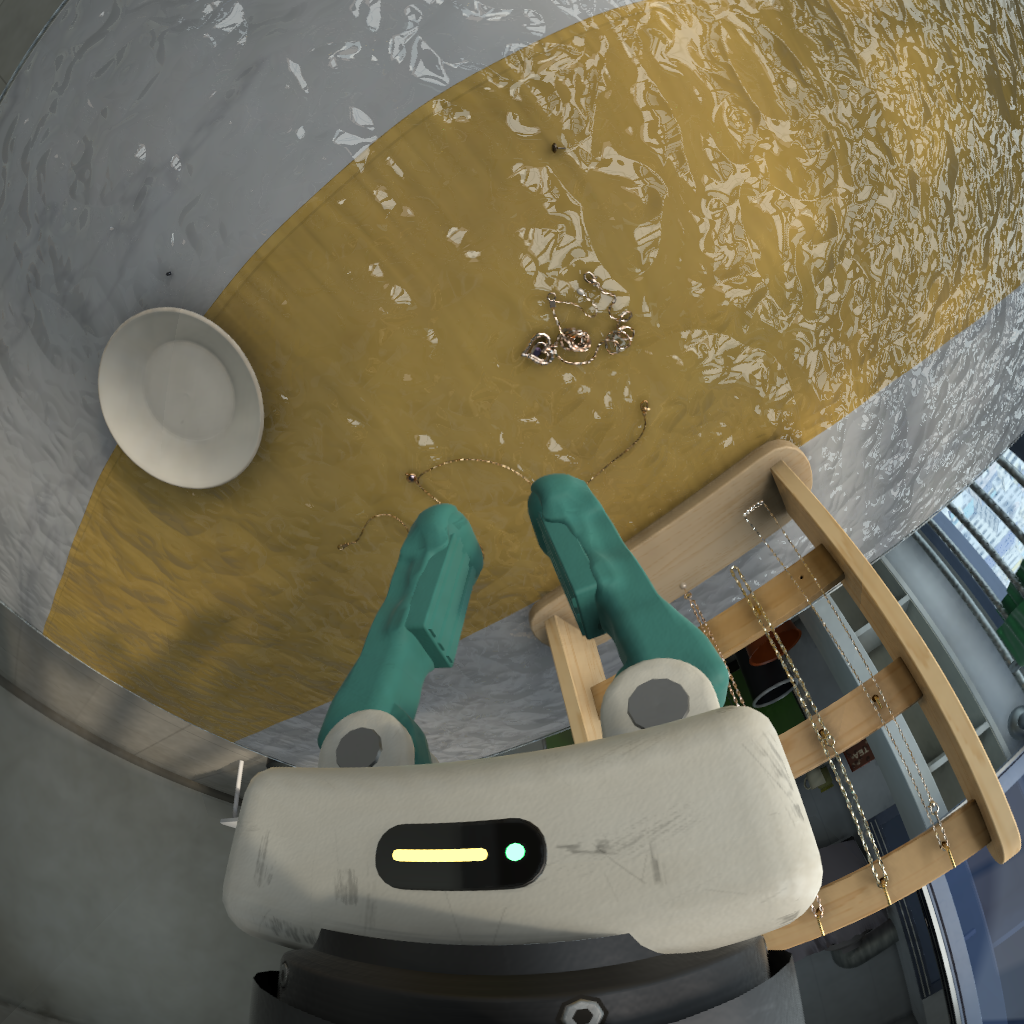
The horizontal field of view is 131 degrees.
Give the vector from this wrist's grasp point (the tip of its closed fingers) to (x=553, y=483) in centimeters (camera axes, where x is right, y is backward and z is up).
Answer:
(1.2, 1.5, 1.0)

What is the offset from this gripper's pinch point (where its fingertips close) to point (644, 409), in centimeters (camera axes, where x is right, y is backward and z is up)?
(8.1, -13.1, 6.4)

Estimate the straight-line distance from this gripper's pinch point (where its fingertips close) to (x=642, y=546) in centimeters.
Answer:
21.8

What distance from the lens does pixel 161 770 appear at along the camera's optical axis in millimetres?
2573

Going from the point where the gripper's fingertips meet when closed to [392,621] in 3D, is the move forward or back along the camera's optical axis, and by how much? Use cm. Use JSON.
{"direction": "back", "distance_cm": 3.1}

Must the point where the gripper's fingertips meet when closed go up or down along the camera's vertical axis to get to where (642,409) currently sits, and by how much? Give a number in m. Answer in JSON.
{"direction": "up", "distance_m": 0.064}

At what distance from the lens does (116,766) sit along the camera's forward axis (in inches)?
87.52

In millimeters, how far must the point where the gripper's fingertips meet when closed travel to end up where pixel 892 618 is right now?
226

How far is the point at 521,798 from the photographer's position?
4.1 centimetres

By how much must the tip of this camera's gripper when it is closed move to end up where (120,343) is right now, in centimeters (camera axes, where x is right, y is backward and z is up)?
(-20.0, -3.5, 9.0)

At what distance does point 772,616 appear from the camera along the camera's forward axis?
0.254 meters

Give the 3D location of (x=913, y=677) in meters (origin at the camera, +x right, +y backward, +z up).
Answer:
(0.225, -0.168, -0.093)

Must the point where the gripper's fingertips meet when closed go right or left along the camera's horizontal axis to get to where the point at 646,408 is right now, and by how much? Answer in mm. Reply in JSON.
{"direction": "right", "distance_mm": 82}

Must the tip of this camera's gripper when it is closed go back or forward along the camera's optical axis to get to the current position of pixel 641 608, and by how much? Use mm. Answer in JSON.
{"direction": "back", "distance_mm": 45}

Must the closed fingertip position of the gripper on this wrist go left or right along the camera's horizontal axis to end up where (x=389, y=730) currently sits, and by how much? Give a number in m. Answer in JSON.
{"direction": "left", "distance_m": 0.019}

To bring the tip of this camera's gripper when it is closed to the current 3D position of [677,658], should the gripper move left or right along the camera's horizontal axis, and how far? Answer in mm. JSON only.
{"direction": "right", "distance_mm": 29}
